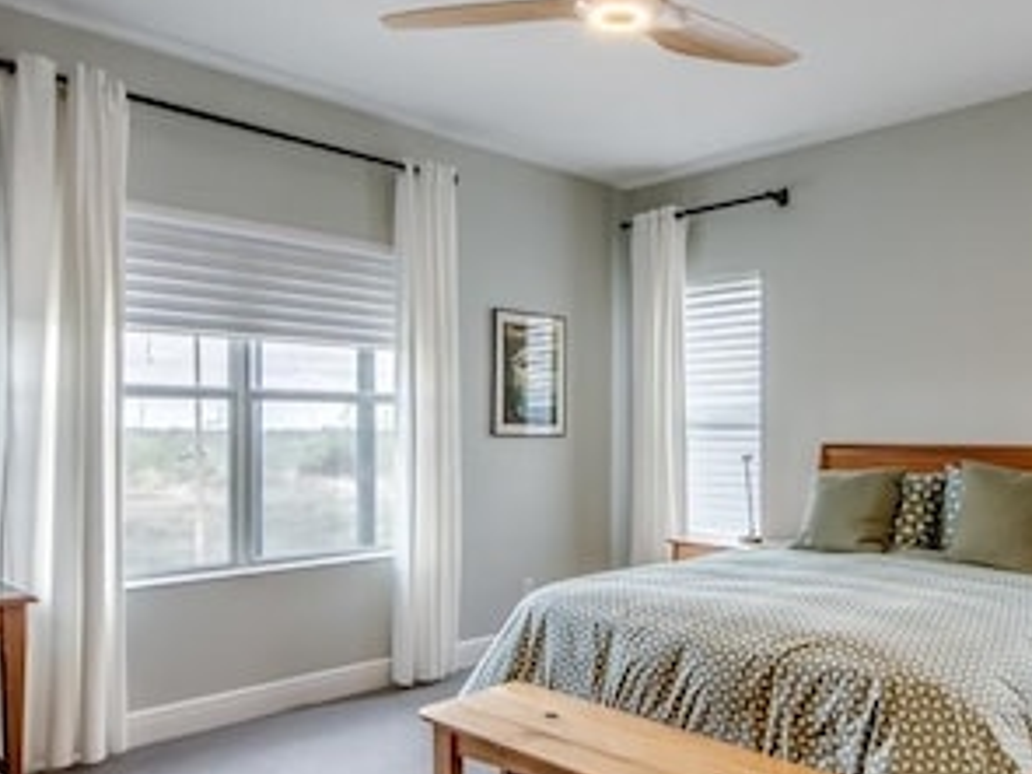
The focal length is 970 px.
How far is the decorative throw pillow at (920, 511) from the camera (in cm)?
404.7
